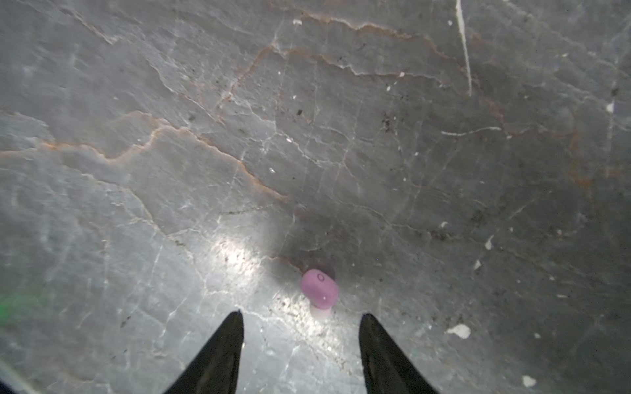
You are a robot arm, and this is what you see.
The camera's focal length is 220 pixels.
| approach-axis distance from the fingertips to the lilac earbud | 0.9in |
| the lilac earbud offset from gripper (L/R) | right 0.3in |
